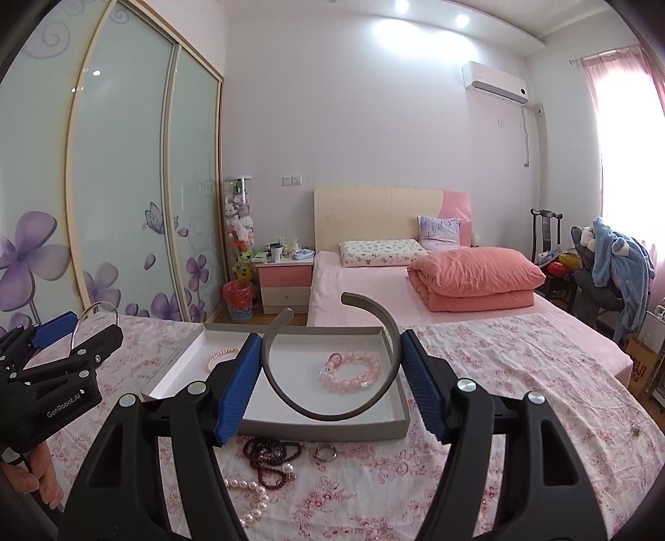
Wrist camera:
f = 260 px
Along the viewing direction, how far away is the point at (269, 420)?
10.3 inches

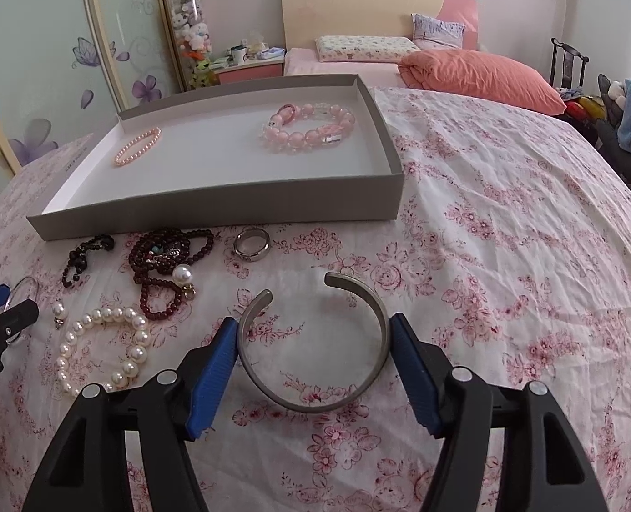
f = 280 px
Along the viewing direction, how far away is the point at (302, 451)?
3.7 inches

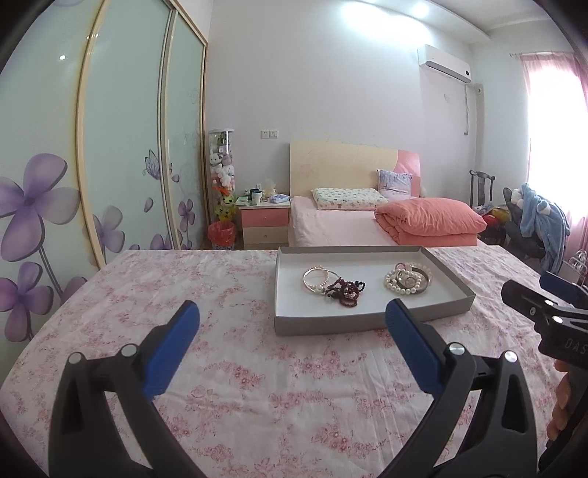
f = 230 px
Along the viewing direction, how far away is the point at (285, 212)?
79.5 inches

